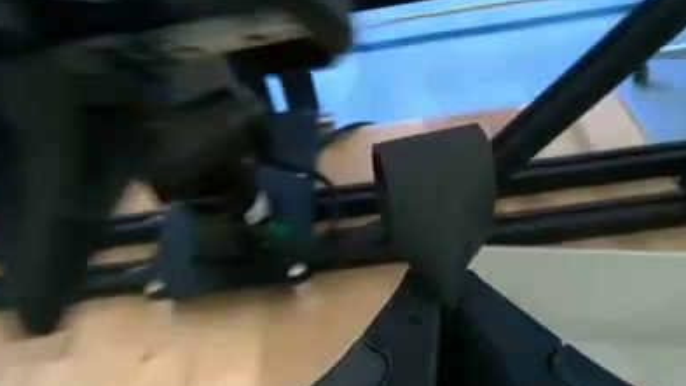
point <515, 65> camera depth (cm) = 213.1
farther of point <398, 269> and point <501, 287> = point <398, 269>
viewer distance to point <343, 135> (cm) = 55.0
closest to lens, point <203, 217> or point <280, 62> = point <280, 62>
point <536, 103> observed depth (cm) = 33.9
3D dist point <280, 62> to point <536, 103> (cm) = 20.5
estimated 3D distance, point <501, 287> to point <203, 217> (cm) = 20.5
